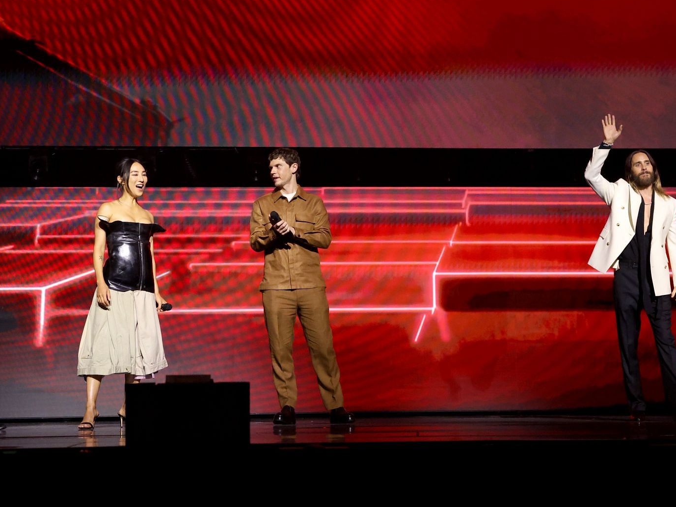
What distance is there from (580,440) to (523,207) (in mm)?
3250

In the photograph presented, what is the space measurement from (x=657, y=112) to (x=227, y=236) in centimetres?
324

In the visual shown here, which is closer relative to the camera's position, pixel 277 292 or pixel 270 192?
pixel 277 292

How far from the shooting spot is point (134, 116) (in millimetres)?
5500

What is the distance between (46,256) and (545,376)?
390cm

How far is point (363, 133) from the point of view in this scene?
18.4ft

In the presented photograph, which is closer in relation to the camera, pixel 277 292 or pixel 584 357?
pixel 277 292

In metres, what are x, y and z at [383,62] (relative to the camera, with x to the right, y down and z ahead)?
(0.32, -1.34, 5.63)

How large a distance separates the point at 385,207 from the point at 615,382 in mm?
2212

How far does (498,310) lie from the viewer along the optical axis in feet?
20.5

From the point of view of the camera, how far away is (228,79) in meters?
5.55

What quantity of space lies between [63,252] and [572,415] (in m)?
3.94

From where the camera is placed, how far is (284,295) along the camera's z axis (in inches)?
182

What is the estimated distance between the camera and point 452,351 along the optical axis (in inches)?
244

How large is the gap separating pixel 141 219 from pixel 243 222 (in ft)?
5.25

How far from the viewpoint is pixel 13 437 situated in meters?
3.85

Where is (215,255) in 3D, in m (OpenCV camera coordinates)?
(-0.94, 0.02, 6.09)

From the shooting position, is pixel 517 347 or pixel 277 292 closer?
pixel 277 292

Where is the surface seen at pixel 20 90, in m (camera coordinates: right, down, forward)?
(-2.19, -1.12, 5.43)

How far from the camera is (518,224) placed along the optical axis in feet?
20.5

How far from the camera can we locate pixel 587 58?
5.69 metres
